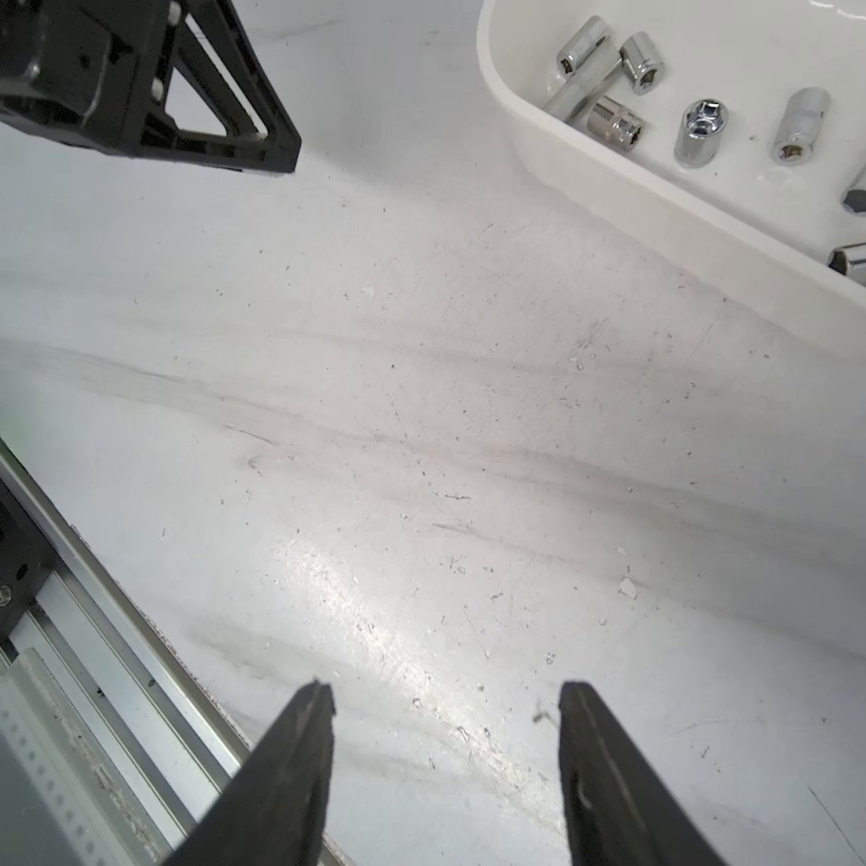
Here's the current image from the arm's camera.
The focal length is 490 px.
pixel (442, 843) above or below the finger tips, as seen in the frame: below
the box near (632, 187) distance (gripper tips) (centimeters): 18.8
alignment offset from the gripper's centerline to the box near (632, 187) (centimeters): right 7.2, then up 8.3
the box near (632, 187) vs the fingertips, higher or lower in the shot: higher
